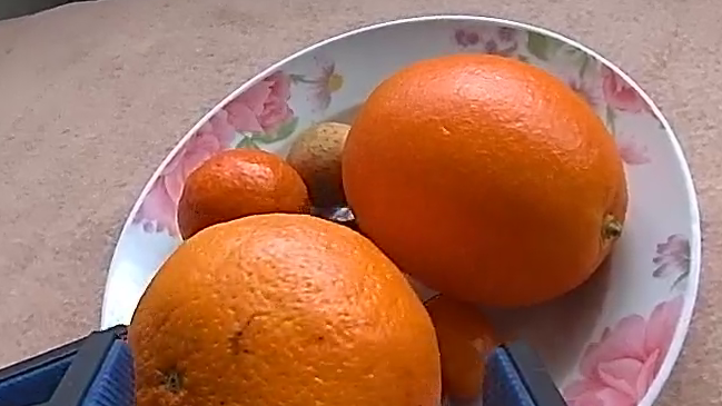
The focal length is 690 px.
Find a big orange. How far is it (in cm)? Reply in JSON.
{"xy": [485, 177], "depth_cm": 14.9}
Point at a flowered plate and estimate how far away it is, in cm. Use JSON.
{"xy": [609, 343], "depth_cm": 15.1}
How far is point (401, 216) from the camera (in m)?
0.167
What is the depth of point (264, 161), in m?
0.208
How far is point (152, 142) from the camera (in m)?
0.308
